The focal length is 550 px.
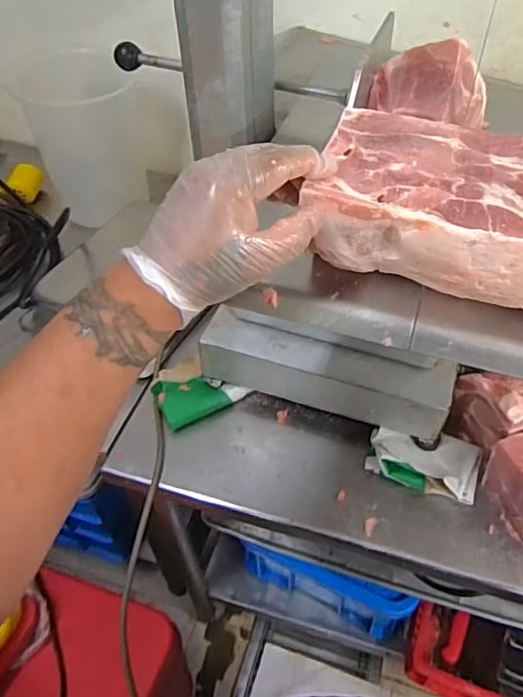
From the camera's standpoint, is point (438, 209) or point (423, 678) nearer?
point (438, 209)

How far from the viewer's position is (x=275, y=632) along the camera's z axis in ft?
4.771

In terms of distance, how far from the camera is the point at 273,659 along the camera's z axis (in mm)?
1421

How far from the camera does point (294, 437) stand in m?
0.757

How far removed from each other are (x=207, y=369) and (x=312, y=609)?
753 millimetres

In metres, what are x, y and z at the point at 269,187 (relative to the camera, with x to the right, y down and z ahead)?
(0.006, -0.103, 0.336)

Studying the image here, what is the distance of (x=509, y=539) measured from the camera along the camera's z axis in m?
0.679

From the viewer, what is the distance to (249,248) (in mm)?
339

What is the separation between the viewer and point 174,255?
0.341 metres

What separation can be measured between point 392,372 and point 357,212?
0.418 m

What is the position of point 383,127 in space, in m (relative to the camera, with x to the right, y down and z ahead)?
(0.096, -0.175, 0.407)

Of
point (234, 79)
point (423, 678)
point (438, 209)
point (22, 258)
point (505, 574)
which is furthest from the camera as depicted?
point (423, 678)

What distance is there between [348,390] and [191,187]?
46.9 centimetres

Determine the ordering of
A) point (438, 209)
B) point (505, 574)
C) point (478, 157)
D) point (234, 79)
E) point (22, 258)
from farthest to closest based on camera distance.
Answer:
1. point (22, 258)
2. point (505, 574)
3. point (234, 79)
4. point (478, 157)
5. point (438, 209)

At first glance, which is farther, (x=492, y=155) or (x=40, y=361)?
(x=492, y=155)

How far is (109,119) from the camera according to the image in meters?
0.992

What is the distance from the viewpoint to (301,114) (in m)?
0.597

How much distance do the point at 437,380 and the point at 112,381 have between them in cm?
49.7

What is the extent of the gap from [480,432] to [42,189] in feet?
3.182

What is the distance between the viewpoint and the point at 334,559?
1.121 meters

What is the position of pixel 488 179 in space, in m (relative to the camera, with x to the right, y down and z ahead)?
(0.160, -0.120, 0.362)

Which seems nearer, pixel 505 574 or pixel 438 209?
pixel 438 209

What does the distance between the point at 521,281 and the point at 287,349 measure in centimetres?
37.8
